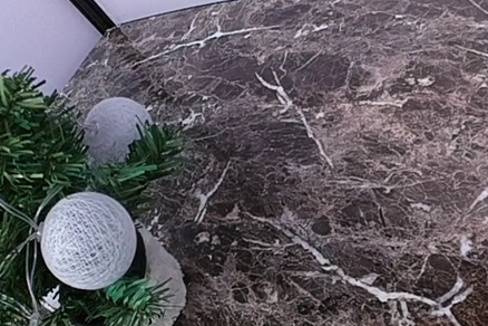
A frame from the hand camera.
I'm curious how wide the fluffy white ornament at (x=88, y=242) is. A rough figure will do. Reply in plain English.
That'd be about 5cm.
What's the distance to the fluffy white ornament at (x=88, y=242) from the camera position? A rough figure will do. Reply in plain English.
The depth is 17cm.
